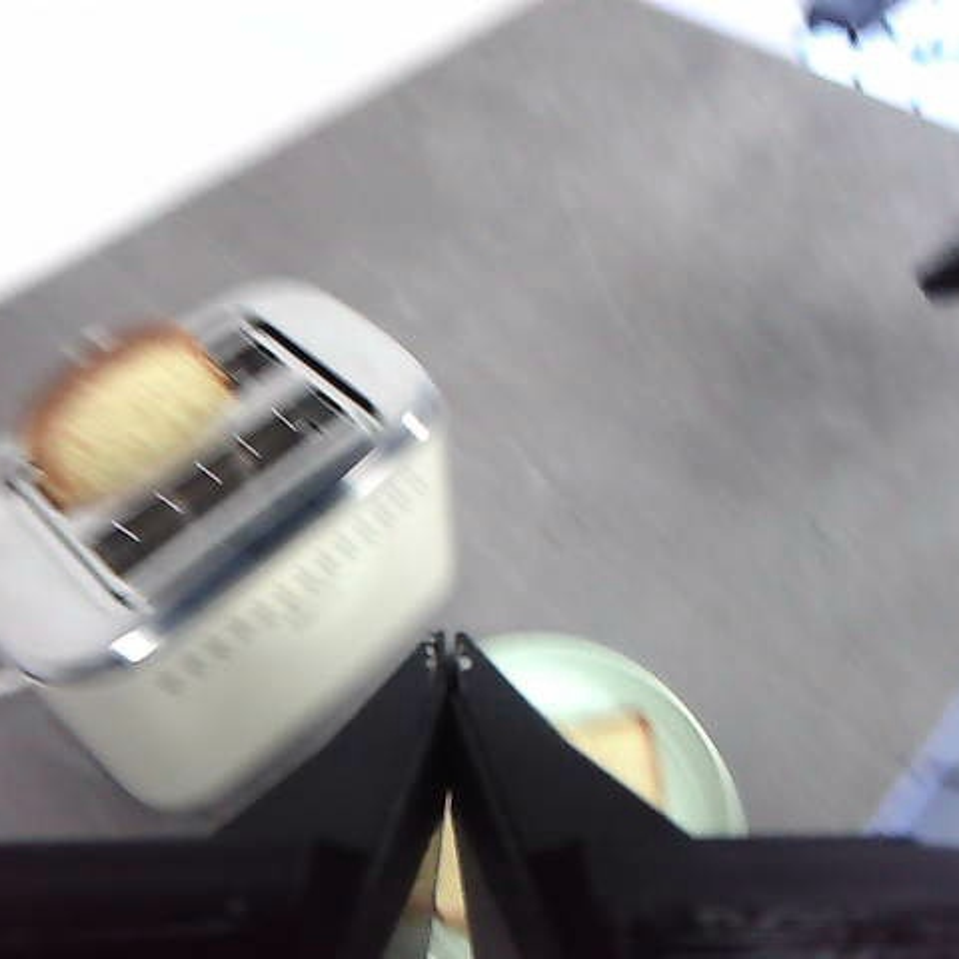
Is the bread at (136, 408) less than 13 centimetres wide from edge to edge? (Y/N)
Y

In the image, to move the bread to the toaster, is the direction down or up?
down

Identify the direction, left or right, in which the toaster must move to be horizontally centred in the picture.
right

